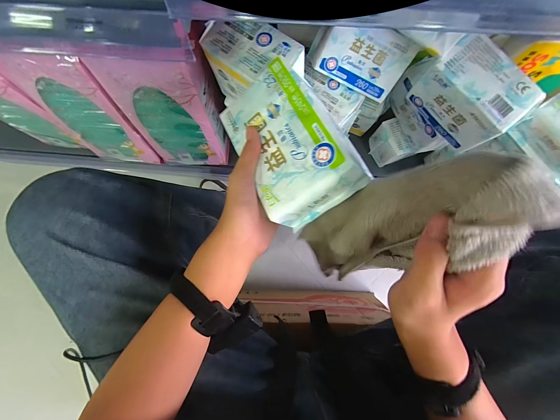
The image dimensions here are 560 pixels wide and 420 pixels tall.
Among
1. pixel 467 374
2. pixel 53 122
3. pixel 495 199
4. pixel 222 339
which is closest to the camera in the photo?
pixel 495 199

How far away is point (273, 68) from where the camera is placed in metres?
0.29

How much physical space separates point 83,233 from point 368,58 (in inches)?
18.39

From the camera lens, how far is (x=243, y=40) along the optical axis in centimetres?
35.2

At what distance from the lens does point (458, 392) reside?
9.31 inches

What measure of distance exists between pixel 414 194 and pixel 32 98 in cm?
62.7

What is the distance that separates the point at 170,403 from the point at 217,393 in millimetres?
58

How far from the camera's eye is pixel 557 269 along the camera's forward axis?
0.31 meters

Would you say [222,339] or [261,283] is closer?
[222,339]

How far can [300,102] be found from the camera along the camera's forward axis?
0.27 m

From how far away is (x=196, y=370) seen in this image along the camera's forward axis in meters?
0.28

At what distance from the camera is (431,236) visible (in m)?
0.19

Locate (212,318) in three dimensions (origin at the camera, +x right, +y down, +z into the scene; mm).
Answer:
(-70, 113, 263)

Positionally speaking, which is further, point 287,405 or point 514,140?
point 514,140

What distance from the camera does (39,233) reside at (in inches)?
10.65

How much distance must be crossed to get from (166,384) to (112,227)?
0.591ft

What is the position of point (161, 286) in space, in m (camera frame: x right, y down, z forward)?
(-0.143, 0.092, 0.305)

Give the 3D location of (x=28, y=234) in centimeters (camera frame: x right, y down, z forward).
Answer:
(-27.0, 2.6, 27.2)

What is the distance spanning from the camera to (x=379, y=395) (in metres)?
0.33

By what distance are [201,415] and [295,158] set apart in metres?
0.30

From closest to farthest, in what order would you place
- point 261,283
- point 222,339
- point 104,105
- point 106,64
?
point 222,339
point 106,64
point 104,105
point 261,283

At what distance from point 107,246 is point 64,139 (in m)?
0.48

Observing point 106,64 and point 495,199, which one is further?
point 106,64
